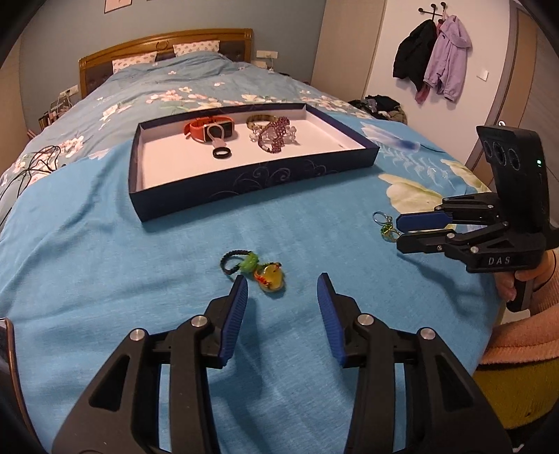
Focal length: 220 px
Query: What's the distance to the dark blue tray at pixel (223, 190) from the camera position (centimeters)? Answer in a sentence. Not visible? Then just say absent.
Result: The distance between the lens and the dark blue tray at pixel (223, 190) is 18.7 cm.
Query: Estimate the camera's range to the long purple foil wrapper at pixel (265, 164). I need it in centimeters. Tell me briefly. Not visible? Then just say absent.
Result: absent
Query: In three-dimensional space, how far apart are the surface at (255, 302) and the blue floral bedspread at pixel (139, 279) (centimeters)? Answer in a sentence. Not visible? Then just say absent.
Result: Measured in 3D, the distance from the surface at (255, 302) to the blue floral bedspread at pixel (139, 279) is 8.5 cm.
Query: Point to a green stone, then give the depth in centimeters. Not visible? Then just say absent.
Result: (388, 232), 19.3 cm
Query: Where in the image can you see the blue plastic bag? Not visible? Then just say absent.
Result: absent
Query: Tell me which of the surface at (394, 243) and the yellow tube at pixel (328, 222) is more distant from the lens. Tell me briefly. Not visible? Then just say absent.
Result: absent
